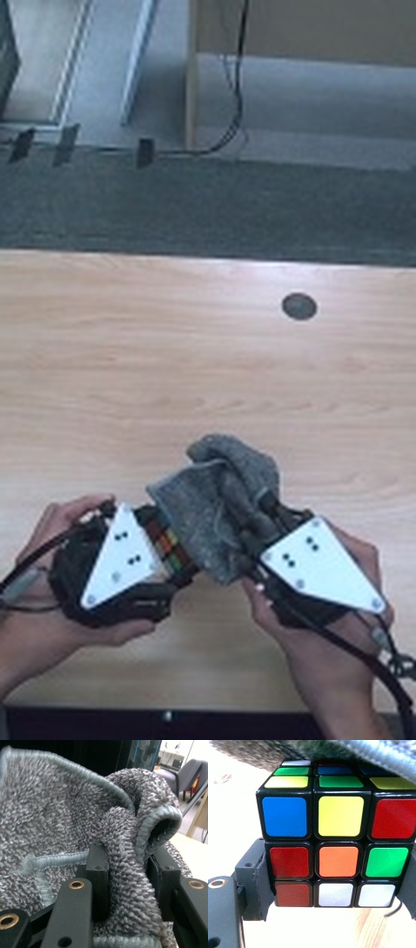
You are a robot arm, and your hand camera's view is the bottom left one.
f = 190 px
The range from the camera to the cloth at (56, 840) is 10.4 centimetres.
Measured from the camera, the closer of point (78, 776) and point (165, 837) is point (165, 837).
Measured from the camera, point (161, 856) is 8.1 centimetres away.
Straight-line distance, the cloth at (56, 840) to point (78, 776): 3.8 centimetres.
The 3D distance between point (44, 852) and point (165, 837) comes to 6.0 centimetres.
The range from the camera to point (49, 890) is 9.2 centimetres.
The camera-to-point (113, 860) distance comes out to 8.0 centimetres.
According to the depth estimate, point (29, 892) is 8.6 centimetres from the camera.
